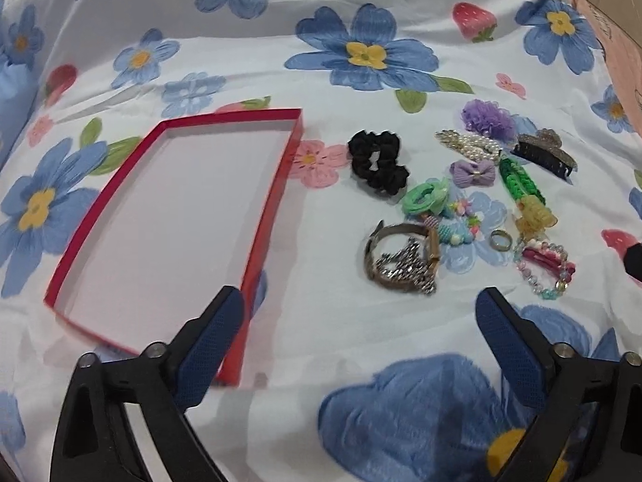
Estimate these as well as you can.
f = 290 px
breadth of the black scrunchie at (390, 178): 1.8 in
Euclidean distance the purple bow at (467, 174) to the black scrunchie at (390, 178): 3.5 in
